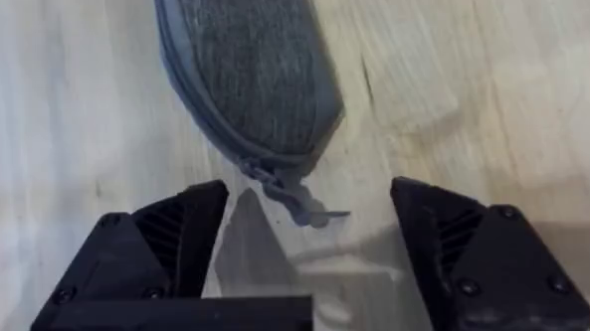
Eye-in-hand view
Depth comparison between pixel (x=242, y=36) and pixel (x=52, y=270): which is farther? Tell me briefly.
Answer:
Of pixel (x=242, y=36) and pixel (x=52, y=270), the camera is farther from pixel (x=52, y=270).
Which one's further back, pixel (x=87, y=193) or pixel (x=354, y=39)? Tell me briefly.
Answer:
Checking pixel (x=87, y=193) against pixel (x=354, y=39), the farther from the camera turns out to be pixel (x=87, y=193).
am i right that pixel (x=179, y=165) is further from camera than pixel (x=532, y=173)
Answer:
Yes.
Range to pixel (x=229, y=253) (centimeters)? Roughly is fine. Tell me briefly.
Answer:
Pixel (x=229, y=253) has a depth from the camera of 24 cm.
Length of the straight line joining pixel (x=242, y=36) and pixel (x=52, y=270) (centimeters)? Roughly is fine. Tell me briefly.
Answer:
The 3D distance between pixel (x=242, y=36) and pixel (x=52, y=270) comes to 24 cm.
What is the distance between pixel (x=179, y=165) and pixel (x=87, y=193), measured point to point (centimeters)? Roughly is fine. Tell me briefly.
Answer:
Between pixel (x=179, y=165) and pixel (x=87, y=193), the distance is 8 cm.
